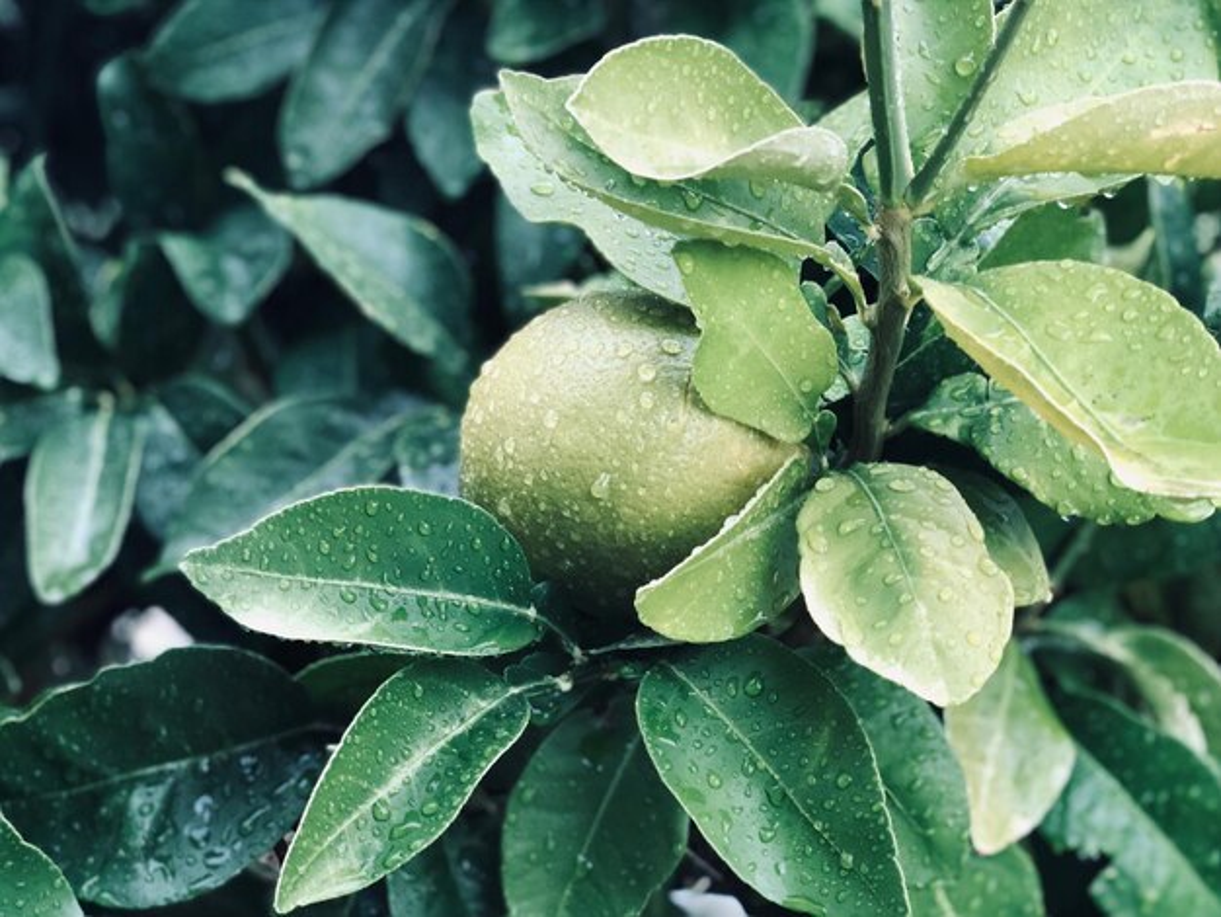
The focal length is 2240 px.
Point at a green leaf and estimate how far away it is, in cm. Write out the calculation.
Location: (377, 574)
Opposite edges: (182, 562), (529, 586)
Apparent size = sqrt((529 - 182)**2 + (586 - 562)**2) = 348 px
Real size ~ 7.1 cm
Distance from the camera = focal length * real size / apparent size = 2240 * 7.1 / 348 = 45.7 cm
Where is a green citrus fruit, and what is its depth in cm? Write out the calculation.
Location: (607, 445)
Opposite edges: (533, 320), (673, 562)
Apparent size = sqrt((673 - 533)**2 + (562 - 320)**2) = 280 px
Real size ~ 5.6 cm
Distance from the camera = focal length * real size / apparent size = 2240 * 5.6 / 280 = 44.8 cm
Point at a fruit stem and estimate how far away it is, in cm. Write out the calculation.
Location: (884, 334)
Opposite edges: (865, 461), (902, 207)
Apparent size = sqrt((902 - 865)**2 + (461 - 207)**2) = 257 px
Real size ~ 5.1 cm
Distance from the camera = focal length * real size / apparent size = 2240 * 5.1 / 257 = 44.5 cm
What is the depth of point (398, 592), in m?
0.456
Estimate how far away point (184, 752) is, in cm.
51.2
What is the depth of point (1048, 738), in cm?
57.3
